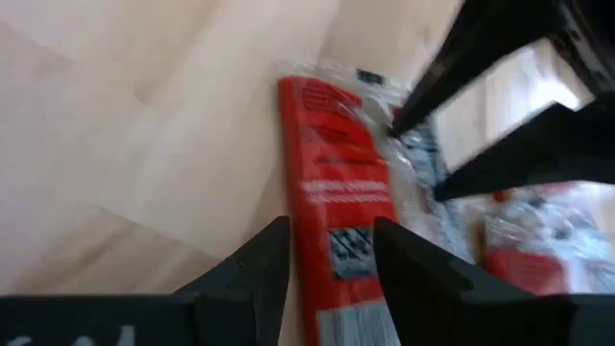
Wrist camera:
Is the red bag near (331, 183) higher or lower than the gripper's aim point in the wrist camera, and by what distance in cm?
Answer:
Up 1.3 cm
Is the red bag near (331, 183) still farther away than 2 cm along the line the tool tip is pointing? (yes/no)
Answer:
No
